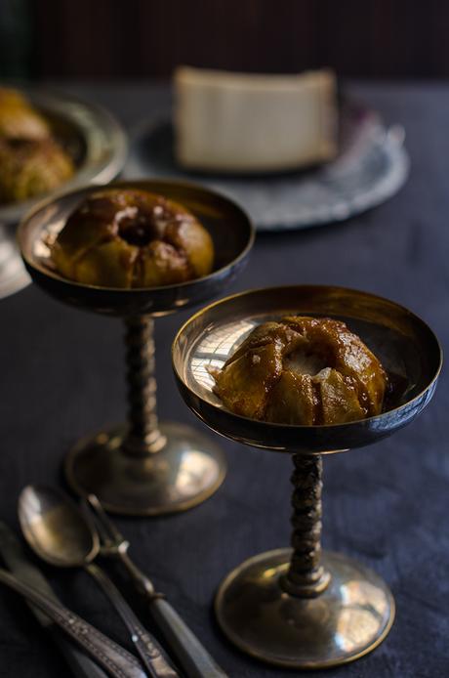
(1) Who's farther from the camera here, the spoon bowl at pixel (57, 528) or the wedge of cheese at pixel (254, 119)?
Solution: the wedge of cheese
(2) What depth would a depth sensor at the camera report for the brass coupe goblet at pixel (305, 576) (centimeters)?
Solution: 63.8 centimetres
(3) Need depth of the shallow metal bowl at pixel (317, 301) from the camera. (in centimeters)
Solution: 62.6 centimetres
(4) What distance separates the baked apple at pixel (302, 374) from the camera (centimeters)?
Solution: 57.9 centimetres
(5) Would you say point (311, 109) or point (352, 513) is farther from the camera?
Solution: point (311, 109)
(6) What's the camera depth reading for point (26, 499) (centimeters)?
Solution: 69.0 centimetres
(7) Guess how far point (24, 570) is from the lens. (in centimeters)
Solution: 65.0 centimetres
